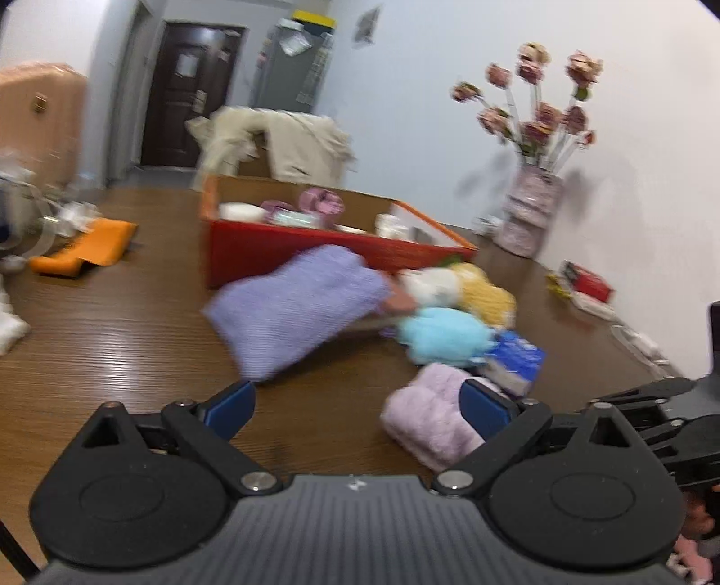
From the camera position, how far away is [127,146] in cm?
308.3

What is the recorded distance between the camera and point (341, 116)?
2.135m

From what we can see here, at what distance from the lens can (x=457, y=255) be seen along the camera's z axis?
15.84 inches

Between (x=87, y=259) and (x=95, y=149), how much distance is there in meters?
3.058

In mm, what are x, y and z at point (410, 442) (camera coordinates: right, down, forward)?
(32, 86, 191)

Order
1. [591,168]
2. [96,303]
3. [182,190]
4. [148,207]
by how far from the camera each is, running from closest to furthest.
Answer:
[96,303] → [148,207] → [182,190] → [591,168]

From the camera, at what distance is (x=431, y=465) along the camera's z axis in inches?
7.29

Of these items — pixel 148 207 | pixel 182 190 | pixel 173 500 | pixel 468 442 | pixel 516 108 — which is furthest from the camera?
pixel 516 108

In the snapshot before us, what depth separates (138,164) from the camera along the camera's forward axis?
361.2 cm

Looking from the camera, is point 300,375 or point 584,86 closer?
point 300,375

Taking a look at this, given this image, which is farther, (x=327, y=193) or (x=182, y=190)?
(x=182, y=190)

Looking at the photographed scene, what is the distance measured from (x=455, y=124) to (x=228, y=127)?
838 mm

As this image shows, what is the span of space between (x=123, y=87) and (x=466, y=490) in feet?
14.167

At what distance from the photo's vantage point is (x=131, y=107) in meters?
2.760

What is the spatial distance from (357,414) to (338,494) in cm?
17.1

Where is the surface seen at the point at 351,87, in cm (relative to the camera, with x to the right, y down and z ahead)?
(-5.2, -148.7, 200.7)

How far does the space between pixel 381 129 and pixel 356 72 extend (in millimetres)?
714

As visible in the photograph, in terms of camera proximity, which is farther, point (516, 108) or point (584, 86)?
point (516, 108)

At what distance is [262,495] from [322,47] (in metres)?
3.282

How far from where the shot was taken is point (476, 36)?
961mm

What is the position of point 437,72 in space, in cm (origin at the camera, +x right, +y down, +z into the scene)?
(34.6, -100.3, 120.5)

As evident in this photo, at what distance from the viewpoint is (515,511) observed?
0.046m

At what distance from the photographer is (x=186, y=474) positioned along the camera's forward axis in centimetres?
5.5
